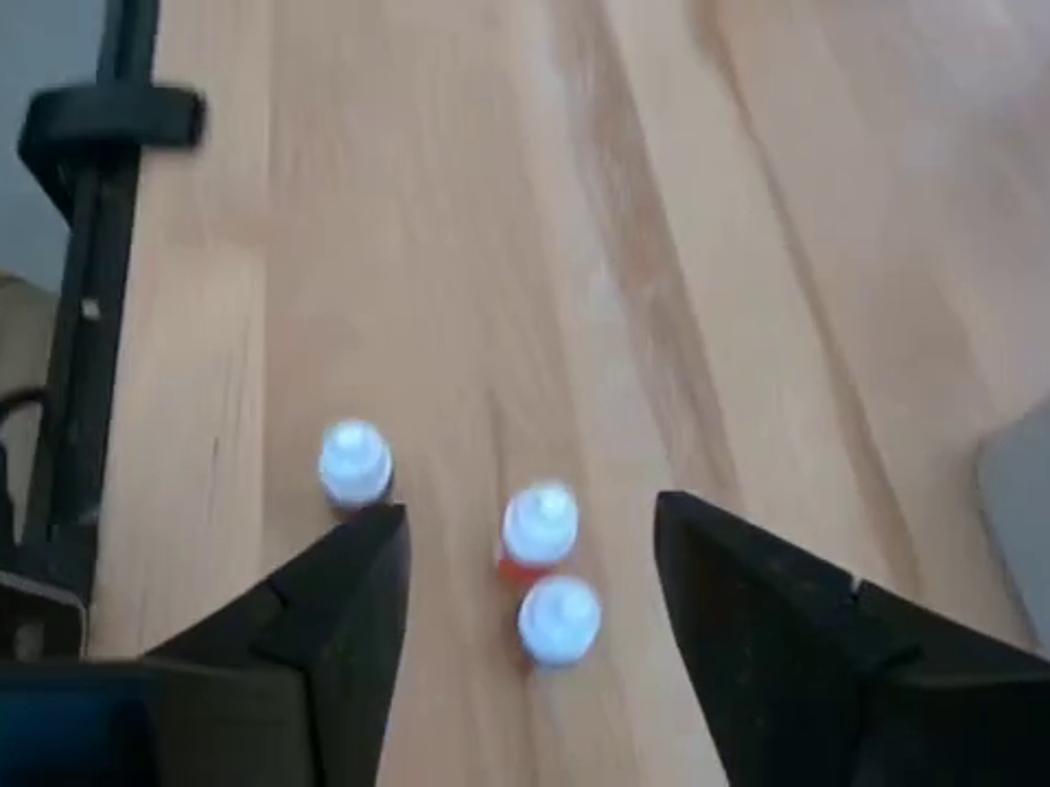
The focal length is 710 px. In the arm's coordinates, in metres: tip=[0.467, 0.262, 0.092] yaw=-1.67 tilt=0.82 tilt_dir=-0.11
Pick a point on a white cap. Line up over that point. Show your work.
White cap: at (558, 615)
Going straight down, the gripper lands at: (501, 617)
Error right in the picture ~ 0.012 m
Error up in the picture ~ -0.005 m
Picture right, in the arm's axes = (cos(yaw), sin(yaw)) = (cos(-1.67), sin(-1.67)) = (-0.099, -0.995)
Picture up, in the arm's axes = (-sin(yaw), cos(yaw)) = (0.995, -0.099)
Move = error right * picture right + error up * picture up = 0.012 * (-0.099, -0.995) + (-0.005) * (0.995, -0.099) = (-0.006, -0.011) m
Target = tip + move = (0.467, 0.262) + (-0.006, -0.011) = (0.461, 0.251) m
Distance to move = sqrt((-0.006)**2 + (-0.011)**2) = 0.013 m
Lined up already (within 0.02 m)? 0.013 < 0.02, so yes
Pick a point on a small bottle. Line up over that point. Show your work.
Small bottle: at (543, 512)
Going straight down, the gripper lands at: (501, 617)
Error right in the picture ~ 0.007 m
Error up in the picture ~ 0.016 m
Picture right, in the arm's axes = (cos(yaw), sin(yaw)) = (cos(-1.67), sin(-1.67)) = (-0.099, -0.995)
Picture up, in the arm's axes = (-sin(yaw), cos(yaw)) = (0.995, -0.099)
Move = error right * picture right + error up * picture up = 0.007 * (-0.099, -0.995) + 0.016 * (0.995, -0.099) = (0.015, -0.009) m
Target = tip + move = (0.467, 0.262) + (0.015, -0.009) = (0.482, 0.253) m
Distance to move = sqrt(0.015**2 + (-0.009)**2) = 0.017 m
Lined up already (within 0.02 m)? 0.017 < 0.02, so yes
